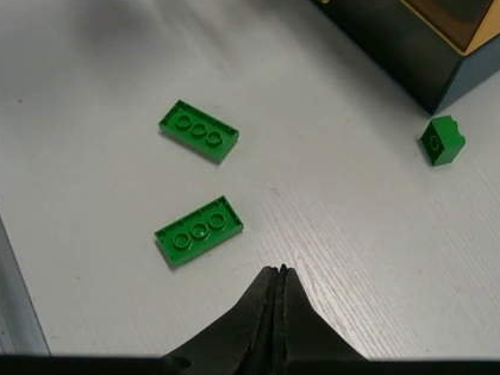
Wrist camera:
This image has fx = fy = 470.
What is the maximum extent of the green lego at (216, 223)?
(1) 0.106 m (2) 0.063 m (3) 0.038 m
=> (2) 0.063 m
